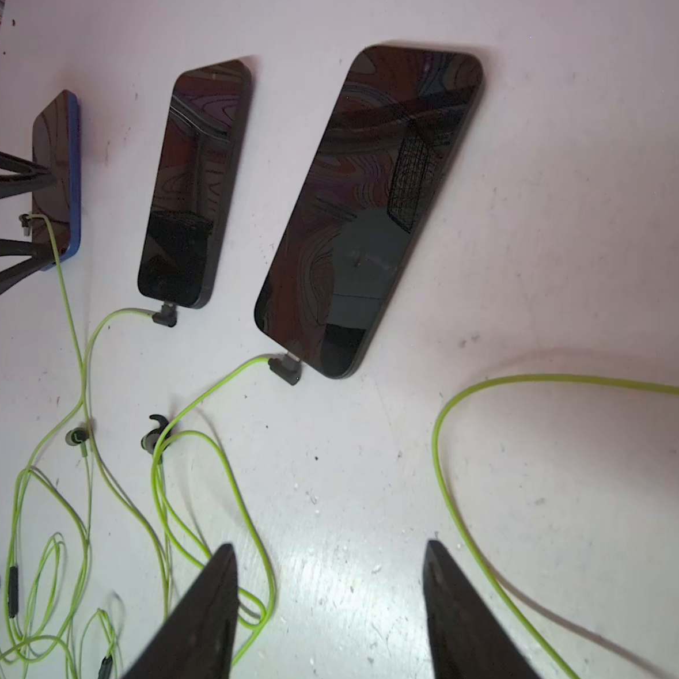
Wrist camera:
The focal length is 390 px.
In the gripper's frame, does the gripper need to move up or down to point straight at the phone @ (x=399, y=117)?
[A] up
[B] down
A
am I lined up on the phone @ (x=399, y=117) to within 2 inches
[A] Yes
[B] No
B
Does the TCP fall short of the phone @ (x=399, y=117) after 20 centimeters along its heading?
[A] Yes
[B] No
B
